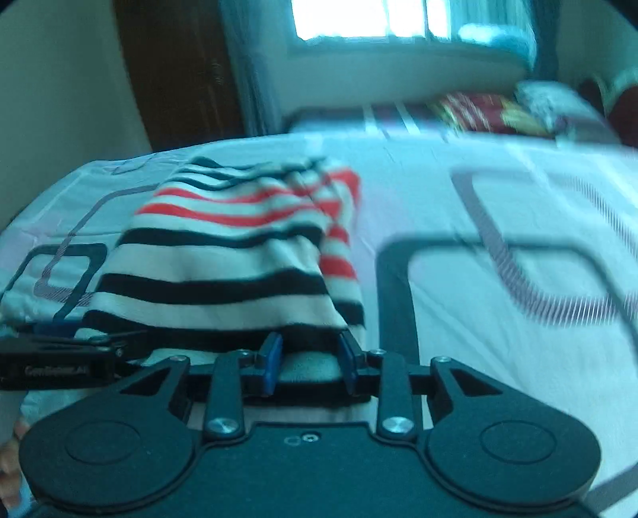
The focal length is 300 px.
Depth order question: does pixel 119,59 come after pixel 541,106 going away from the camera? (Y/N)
Y
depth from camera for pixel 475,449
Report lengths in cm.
about 4.6 cm
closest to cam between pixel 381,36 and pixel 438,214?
pixel 438,214
